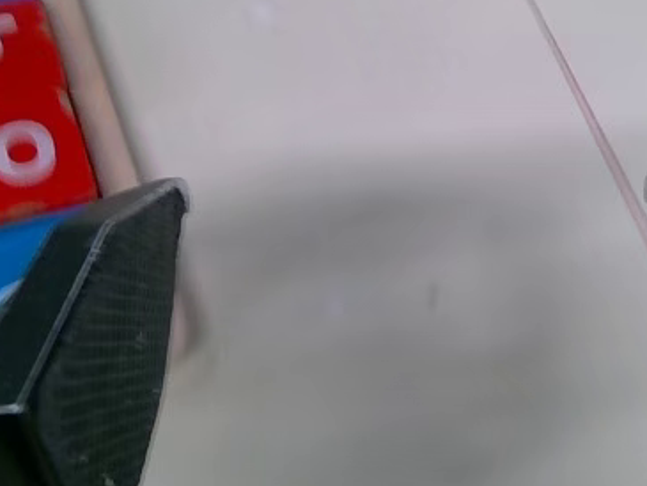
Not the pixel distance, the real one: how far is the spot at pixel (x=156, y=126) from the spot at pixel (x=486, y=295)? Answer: Around 9.4 centimeters.
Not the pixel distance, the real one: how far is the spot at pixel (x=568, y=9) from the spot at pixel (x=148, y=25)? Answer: Around 13.3 centimeters.
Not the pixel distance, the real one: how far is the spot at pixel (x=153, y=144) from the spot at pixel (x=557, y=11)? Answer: Around 13.5 centimeters.
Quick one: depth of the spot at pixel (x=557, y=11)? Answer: Around 21.7 centimeters.
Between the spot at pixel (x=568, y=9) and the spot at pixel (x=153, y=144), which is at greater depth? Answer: The spot at pixel (x=568, y=9).
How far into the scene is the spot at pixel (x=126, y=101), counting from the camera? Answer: Around 17.8 centimeters.
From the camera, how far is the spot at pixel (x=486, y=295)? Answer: Around 17.6 centimeters.
